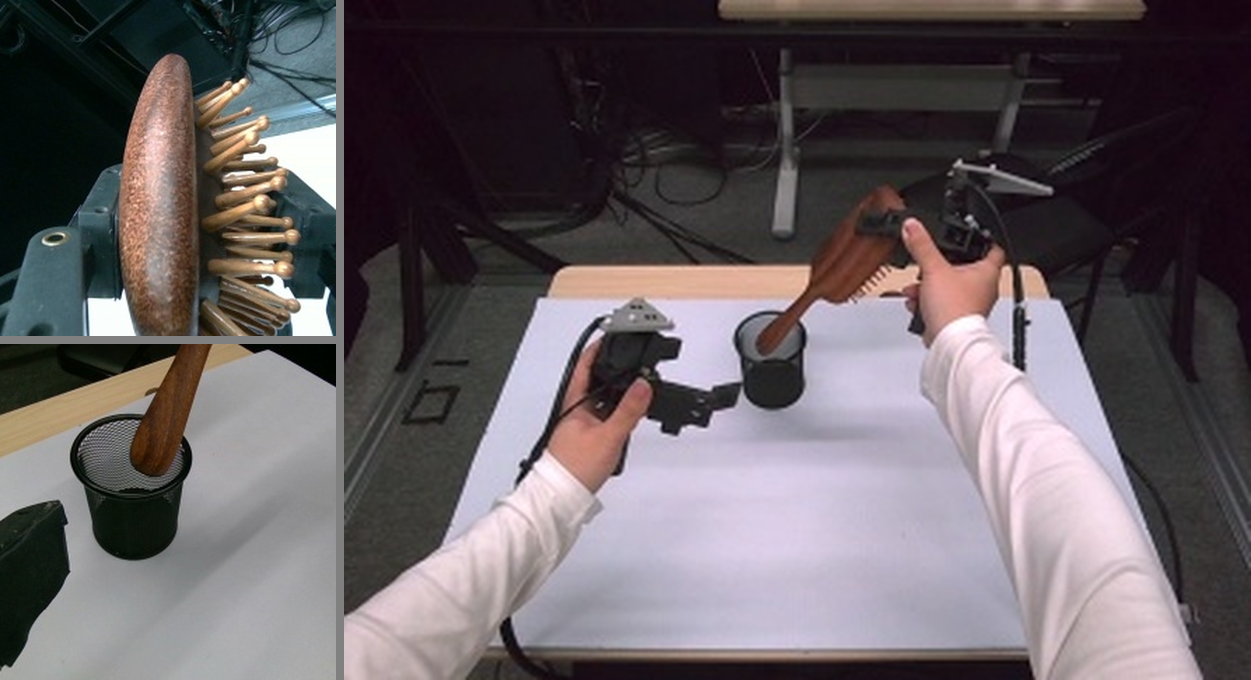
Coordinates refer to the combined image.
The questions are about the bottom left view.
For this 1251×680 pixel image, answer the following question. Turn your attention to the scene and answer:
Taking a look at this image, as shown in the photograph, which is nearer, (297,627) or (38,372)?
(297,627)

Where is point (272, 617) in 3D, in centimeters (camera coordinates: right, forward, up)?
(9.2, 26.1, -9.4)

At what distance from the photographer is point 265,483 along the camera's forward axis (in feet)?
1.161

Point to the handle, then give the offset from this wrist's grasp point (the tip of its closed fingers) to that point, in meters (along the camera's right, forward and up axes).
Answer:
(168, 413), offset (-0.019, 0.075, 0.062)

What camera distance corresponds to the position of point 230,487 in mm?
347

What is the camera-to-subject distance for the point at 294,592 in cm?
27.6

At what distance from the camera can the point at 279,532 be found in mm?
315

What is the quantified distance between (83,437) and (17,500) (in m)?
0.127

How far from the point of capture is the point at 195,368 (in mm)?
182

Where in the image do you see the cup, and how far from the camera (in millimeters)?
[130, 498], 212 millimeters

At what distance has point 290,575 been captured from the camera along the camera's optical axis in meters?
0.286

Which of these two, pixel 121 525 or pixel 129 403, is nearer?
pixel 121 525

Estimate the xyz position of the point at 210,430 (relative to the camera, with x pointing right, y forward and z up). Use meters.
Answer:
(0.058, 0.402, 0.109)

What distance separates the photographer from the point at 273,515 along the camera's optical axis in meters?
0.326

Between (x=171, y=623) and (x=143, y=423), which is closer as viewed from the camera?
(x=143, y=423)

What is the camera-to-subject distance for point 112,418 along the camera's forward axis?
25.5cm

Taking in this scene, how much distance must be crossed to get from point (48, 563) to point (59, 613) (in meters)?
0.198

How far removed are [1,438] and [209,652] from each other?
14.00 inches

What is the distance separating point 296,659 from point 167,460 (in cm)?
19.3
